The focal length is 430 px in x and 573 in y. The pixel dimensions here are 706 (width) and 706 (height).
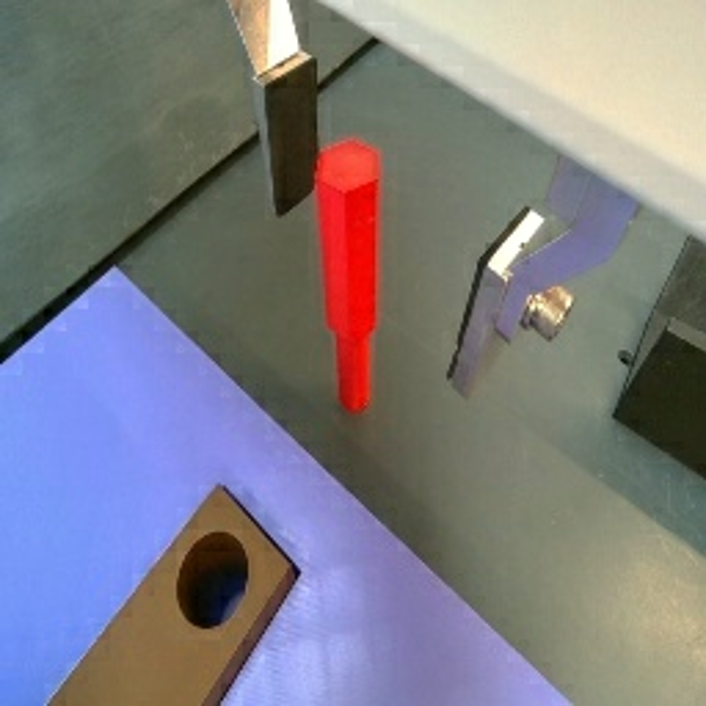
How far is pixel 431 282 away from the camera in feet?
0.829

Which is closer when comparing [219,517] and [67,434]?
[219,517]

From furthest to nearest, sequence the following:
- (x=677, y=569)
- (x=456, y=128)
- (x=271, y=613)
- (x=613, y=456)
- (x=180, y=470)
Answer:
(x=456, y=128)
(x=613, y=456)
(x=677, y=569)
(x=180, y=470)
(x=271, y=613)

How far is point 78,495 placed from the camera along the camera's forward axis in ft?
0.455

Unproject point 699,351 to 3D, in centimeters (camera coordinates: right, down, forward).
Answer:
(13.6, -0.1, 16.4)

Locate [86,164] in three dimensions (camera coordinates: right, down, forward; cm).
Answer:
(-15.6, -8.7, 25.9)

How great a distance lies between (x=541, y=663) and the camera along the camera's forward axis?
158 mm

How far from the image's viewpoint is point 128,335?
0.558 feet

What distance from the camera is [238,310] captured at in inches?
9.79

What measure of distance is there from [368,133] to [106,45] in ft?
0.588

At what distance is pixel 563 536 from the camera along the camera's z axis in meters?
0.180

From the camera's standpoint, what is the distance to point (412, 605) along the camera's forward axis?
4.71 inches

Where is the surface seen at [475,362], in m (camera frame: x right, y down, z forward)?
(0.037, 0.001, 0.123)

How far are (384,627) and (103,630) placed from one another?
2.89 inches

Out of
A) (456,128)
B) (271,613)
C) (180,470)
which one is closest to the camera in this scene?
(271,613)

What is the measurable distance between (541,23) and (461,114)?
0.303 metres

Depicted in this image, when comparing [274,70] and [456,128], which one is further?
[456,128]

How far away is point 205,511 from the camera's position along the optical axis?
0.408 feet

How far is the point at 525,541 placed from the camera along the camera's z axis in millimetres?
179

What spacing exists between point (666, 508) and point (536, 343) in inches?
3.12

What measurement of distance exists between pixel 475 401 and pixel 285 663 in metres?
0.135

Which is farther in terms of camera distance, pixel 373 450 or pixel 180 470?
pixel 373 450

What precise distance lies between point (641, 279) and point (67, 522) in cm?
29.1
